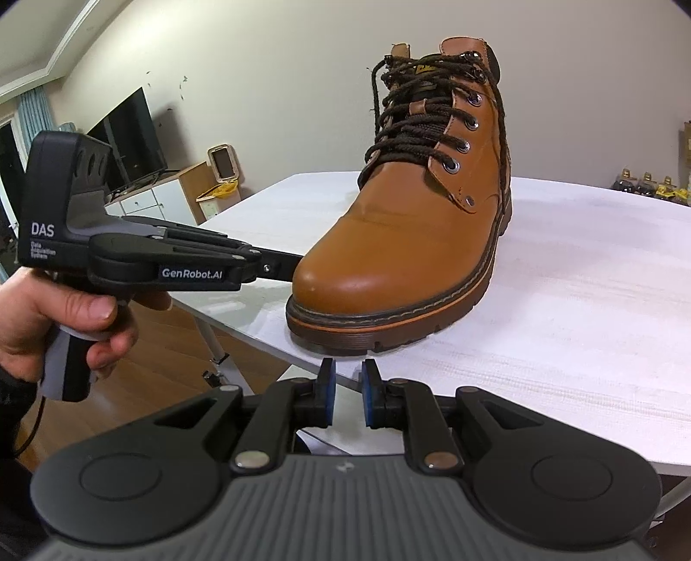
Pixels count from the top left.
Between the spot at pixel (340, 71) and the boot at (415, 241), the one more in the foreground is the boot at (415, 241).
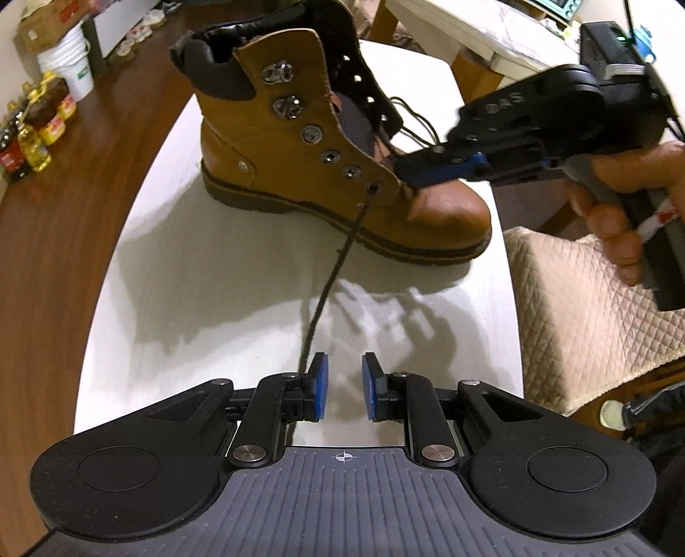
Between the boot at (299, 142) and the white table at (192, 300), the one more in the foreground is the boot.
